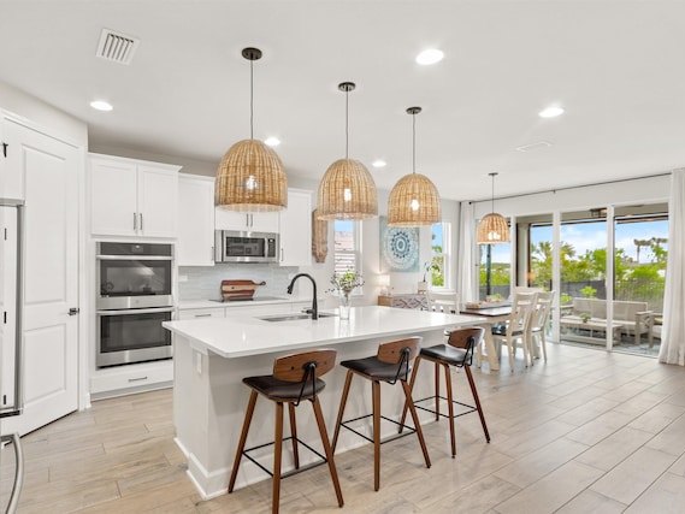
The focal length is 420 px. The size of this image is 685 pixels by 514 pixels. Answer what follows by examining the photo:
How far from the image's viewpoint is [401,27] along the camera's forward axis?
7.58 feet

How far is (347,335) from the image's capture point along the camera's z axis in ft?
8.53

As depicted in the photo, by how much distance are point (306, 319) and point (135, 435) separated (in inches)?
62.2

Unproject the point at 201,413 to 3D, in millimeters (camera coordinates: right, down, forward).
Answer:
(-851, 944, 2507)

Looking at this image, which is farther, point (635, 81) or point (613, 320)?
point (613, 320)

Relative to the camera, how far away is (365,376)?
2611 mm

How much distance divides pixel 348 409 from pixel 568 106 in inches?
117

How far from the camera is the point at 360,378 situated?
3.12 metres

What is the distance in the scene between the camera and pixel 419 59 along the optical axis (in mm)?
2666

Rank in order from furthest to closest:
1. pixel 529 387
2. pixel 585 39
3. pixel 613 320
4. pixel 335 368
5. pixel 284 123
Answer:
pixel 613 320, pixel 529 387, pixel 284 123, pixel 335 368, pixel 585 39

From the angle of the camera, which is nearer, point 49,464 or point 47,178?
point 49,464

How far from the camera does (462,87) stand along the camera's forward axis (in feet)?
10.2

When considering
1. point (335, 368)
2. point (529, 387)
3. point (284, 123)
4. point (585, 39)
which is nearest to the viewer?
point (585, 39)

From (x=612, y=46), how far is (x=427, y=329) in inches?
80.7

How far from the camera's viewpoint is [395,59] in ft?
8.75

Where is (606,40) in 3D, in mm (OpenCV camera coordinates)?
(1506, -1241, 2472)

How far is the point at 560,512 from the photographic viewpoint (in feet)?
7.57

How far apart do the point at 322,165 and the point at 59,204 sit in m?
3.06

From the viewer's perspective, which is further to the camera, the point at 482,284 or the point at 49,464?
the point at 482,284

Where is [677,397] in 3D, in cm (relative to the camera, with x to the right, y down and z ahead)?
(335, 141, 436)

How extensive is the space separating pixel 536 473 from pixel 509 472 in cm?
16

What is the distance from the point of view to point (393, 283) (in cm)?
735

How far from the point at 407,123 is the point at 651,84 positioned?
1794mm
